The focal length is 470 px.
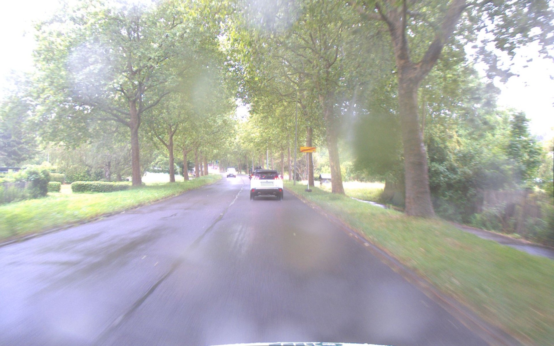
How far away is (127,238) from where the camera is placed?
10.4 m

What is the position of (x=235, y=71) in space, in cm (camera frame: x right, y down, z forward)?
(-324, -660, 3282)

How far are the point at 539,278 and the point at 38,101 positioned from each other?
29.0 m

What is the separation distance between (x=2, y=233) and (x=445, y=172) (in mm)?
21913

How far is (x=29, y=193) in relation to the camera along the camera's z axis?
126ft

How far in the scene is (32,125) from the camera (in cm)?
3117

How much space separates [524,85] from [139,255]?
980cm

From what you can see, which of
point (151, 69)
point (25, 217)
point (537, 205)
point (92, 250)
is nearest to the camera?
point (92, 250)

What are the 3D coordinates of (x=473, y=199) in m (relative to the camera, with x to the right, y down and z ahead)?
(9.82, 1.41, 23.79)

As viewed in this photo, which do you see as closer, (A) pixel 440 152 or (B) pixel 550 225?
(B) pixel 550 225

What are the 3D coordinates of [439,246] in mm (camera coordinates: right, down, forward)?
(2828, 1313, 8362)

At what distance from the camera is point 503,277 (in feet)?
19.7

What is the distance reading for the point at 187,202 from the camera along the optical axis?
74.2 ft

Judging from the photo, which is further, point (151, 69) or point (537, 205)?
point (151, 69)

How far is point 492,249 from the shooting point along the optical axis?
860cm

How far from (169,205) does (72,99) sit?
15.4 meters

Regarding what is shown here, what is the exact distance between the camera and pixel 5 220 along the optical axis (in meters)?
11.7

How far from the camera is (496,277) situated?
5.99 m

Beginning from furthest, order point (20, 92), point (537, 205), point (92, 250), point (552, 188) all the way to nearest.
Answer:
point (20, 92), point (537, 205), point (552, 188), point (92, 250)

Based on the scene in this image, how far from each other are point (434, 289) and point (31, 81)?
2951cm

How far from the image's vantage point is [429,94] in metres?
20.3

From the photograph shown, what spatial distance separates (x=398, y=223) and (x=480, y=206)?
13807mm

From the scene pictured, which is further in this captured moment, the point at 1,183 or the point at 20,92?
the point at 1,183
